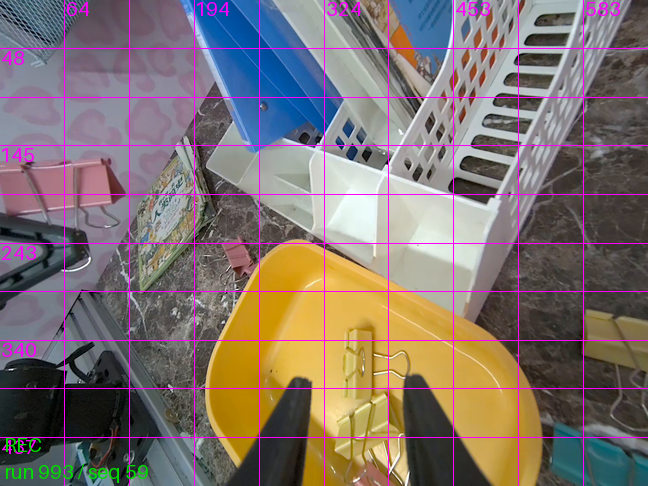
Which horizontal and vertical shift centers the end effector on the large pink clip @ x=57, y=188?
left: 0.157 m, then up: 0.037 m
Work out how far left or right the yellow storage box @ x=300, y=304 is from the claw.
left: 0.058 m
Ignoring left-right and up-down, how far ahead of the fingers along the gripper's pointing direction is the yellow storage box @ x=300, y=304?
0.185 m
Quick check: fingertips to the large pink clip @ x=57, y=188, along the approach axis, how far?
0.082 m
